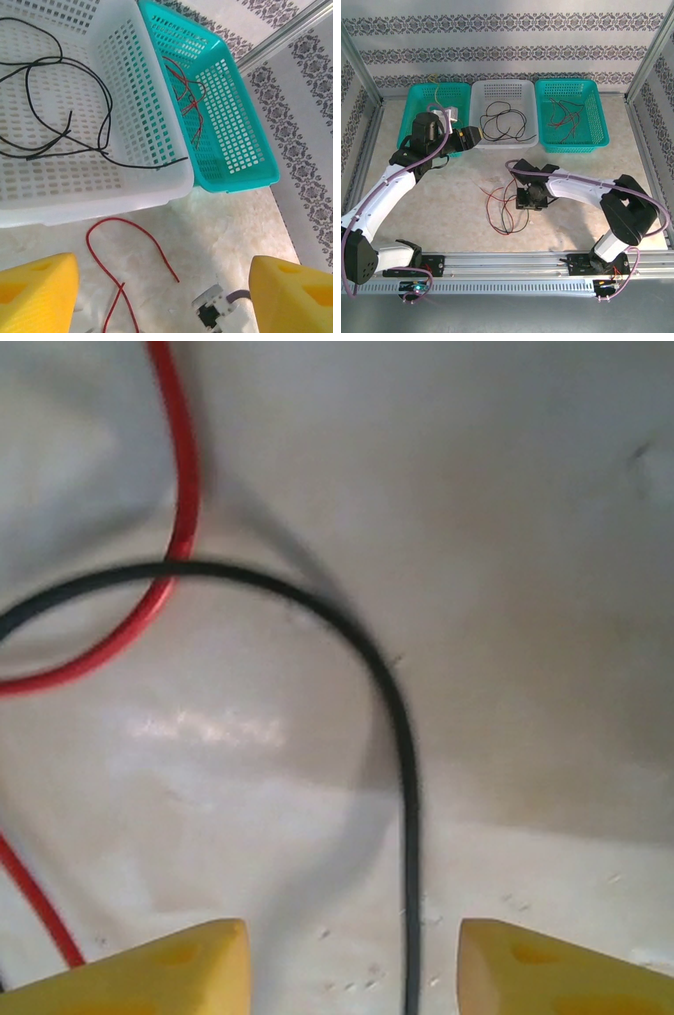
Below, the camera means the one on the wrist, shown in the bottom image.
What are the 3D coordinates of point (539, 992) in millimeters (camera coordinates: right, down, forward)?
(20, 32, 69)

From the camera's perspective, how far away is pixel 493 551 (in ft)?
0.31

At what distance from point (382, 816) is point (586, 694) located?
0.04m

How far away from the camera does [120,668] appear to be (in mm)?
115

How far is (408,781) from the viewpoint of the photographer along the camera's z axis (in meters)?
0.11

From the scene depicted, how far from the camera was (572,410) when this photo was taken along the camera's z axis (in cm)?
8.7

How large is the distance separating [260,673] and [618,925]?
0.235 ft

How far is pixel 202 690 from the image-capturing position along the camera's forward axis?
113 millimetres

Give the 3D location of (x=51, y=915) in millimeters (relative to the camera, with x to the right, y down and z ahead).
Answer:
(-56, 47, 136)

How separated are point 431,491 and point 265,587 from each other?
2.8cm

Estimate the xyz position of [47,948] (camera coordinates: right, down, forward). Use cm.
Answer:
(-6.0, 5.6, 14.4)

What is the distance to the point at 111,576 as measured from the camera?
107mm

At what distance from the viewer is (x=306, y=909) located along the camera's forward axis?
0.12m

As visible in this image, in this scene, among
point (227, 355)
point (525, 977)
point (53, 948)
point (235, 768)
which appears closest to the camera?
point (525, 977)

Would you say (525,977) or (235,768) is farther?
(235,768)

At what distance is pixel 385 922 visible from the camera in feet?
0.40

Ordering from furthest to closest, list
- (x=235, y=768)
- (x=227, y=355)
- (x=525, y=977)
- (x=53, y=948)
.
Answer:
(x=53, y=948) → (x=235, y=768) → (x=227, y=355) → (x=525, y=977)

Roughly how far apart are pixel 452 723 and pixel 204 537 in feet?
0.15

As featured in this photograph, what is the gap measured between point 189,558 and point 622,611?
62 mm

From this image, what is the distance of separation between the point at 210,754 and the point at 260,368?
0.198 ft

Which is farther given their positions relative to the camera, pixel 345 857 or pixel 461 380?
pixel 345 857

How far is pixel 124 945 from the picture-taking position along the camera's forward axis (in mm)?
138
